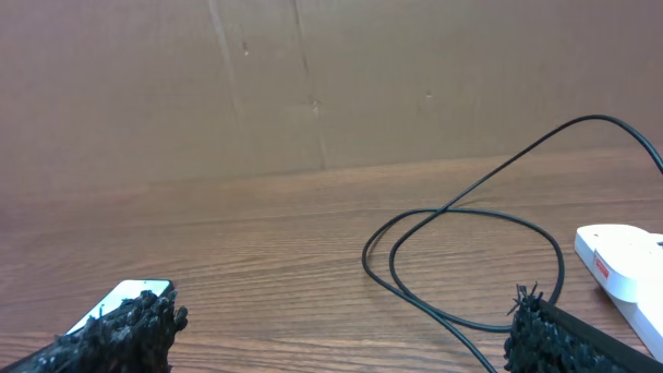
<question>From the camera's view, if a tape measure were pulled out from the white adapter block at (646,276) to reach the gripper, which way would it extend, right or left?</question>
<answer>left</answer>
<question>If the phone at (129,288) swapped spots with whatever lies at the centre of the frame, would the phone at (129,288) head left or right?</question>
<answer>right</answer>
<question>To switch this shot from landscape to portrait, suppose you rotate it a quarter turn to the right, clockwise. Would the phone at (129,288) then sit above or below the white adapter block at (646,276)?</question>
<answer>above</answer>
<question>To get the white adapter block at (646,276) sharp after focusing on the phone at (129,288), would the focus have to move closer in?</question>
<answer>yes</answer>
